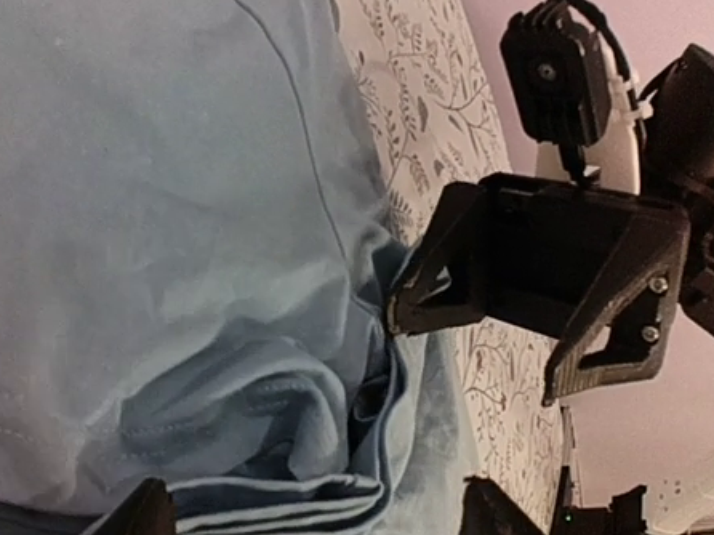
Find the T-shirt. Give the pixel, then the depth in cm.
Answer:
(132, 173), 14.2 cm

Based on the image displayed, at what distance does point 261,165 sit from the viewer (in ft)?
0.629

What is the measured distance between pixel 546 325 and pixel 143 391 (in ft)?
0.585

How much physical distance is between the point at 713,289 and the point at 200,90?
279mm

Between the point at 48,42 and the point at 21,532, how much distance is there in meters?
0.120

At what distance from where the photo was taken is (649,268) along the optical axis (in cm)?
17.2

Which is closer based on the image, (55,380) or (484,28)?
(55,380)

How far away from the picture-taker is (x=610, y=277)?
0.173 m

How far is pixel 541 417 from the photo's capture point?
1.957 ft

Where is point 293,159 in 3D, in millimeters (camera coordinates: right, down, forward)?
(-25, -42, 209)

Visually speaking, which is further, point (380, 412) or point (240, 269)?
point (380, 412)

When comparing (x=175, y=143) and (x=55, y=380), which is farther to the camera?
(x=175, y=143)

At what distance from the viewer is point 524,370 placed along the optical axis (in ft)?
1.756

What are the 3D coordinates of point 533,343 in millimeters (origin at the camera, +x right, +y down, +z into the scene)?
(201, 87, 596)

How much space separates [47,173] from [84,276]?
0.089 ft

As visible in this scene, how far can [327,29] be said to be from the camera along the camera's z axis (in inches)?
9.46

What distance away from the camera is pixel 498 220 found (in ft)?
0.814

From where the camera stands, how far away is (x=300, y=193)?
203 millimetres
